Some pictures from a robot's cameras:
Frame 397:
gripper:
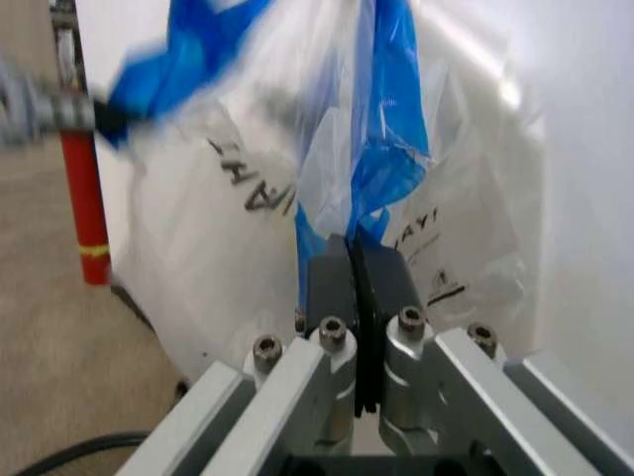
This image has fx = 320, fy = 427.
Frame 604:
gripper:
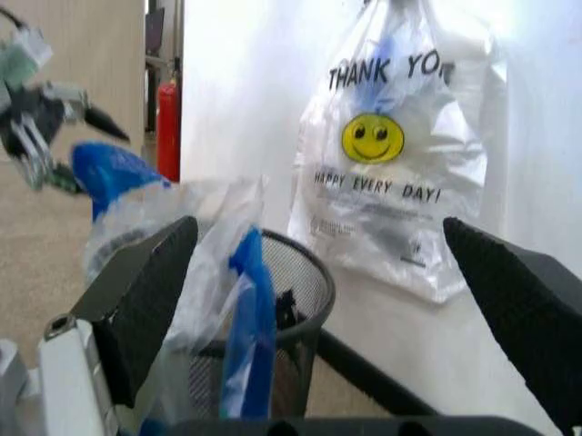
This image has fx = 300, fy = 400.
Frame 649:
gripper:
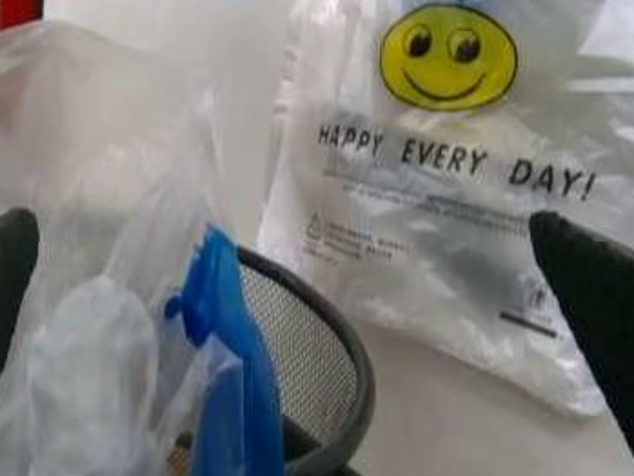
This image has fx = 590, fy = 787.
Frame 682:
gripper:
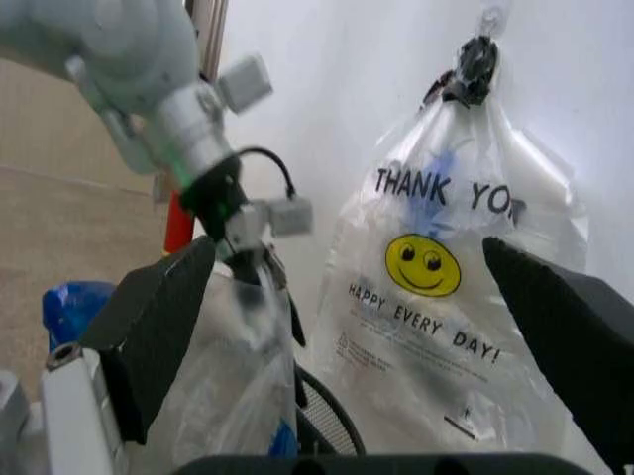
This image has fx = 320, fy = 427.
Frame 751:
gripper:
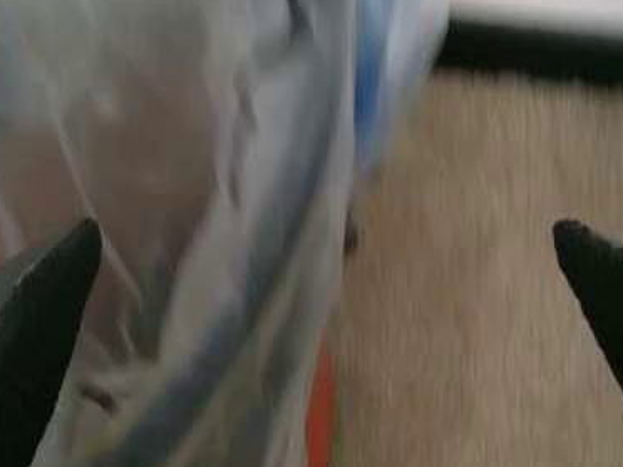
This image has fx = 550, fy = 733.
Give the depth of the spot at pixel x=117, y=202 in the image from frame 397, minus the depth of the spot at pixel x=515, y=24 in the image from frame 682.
38 cm
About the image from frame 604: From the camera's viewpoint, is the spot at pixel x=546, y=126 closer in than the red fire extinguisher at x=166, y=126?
yes
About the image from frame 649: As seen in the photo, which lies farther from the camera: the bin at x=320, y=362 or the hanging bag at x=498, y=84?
the hanging bag
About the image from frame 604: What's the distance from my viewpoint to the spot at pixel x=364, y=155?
approx. 47 cm
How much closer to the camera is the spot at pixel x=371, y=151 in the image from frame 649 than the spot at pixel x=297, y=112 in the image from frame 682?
24 cm
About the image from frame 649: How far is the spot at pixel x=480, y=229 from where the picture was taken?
approx. 45 cm
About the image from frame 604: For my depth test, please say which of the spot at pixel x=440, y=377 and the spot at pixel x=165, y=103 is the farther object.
the spot at pixel x=165, y=103
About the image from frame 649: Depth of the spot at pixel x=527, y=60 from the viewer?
approx. 43 cm
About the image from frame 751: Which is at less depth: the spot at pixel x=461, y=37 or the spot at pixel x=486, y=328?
the spot at pixel x=486, y=328
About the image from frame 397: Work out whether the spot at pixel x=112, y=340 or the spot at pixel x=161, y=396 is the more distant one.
the spot at pixel x=112, y=340
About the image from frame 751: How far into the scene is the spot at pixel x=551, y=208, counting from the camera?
approx. 42 cm
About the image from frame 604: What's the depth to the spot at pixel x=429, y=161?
approx. 41 cm
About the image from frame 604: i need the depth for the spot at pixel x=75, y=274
approx. 81 cm
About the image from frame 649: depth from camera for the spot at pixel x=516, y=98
approx. 43 cm
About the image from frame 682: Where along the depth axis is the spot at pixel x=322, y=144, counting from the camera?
approx. 67 cm
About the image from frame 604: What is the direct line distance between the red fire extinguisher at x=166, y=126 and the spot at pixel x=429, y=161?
approx. 96 cm
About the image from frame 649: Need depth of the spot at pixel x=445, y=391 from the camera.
approx. 56 cm
